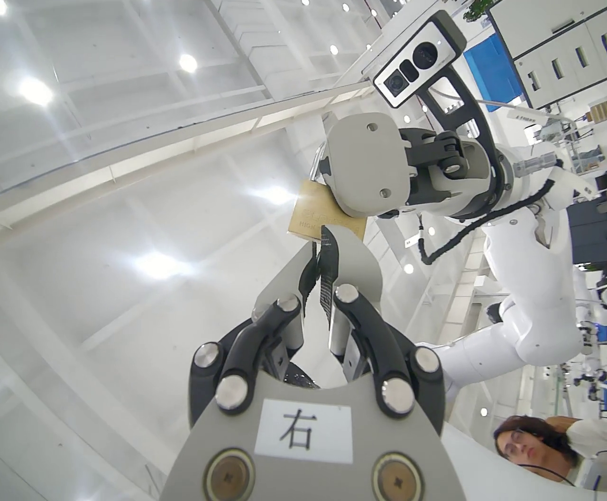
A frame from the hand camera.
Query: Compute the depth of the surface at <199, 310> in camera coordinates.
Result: 249.4 centimeters
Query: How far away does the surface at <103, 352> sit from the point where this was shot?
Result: 193.9 centimeters
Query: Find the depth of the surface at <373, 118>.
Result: 13.4 centimeters
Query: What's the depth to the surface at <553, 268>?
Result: 27.3 centimeters
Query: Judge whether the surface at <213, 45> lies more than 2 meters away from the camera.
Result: Yes
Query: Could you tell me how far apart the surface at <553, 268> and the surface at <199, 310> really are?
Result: 278.6 centimeters
